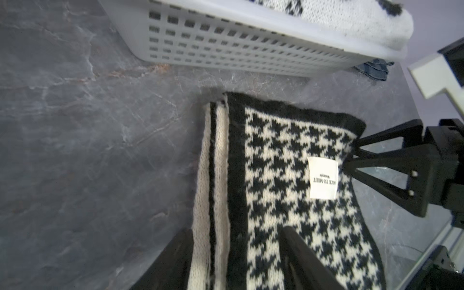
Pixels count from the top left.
how far forward must the claw go to be level with the basket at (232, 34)
Report lengths in centimeters. Roughly is fine.
8 centimeters

Where is the basket vertically relative to where my hand is pointing, in the wrist camera image, in centimeters? Roughly is fine.
10 centimeters up

